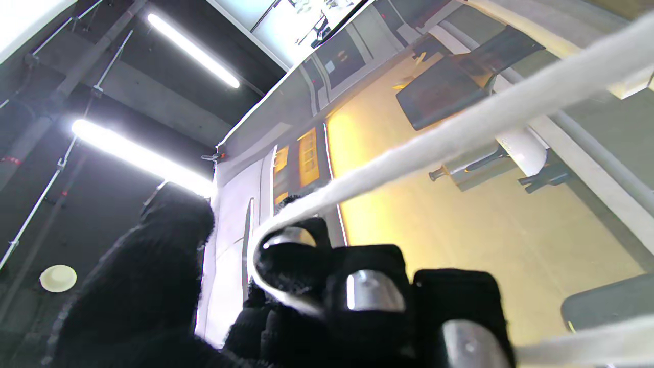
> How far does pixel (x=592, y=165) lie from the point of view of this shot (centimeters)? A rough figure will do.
36 centimeters.
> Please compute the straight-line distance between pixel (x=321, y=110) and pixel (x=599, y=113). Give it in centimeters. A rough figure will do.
61 centimeters.
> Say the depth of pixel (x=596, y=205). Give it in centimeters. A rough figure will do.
34 centimeters.
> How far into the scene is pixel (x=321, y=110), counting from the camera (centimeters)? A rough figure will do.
84 centimeters.
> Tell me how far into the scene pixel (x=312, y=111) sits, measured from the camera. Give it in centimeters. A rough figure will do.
87 centimeters.
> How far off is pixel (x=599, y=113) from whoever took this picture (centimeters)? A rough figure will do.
38 centimeters.
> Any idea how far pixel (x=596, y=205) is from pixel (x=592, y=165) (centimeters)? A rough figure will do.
6 centimeters.
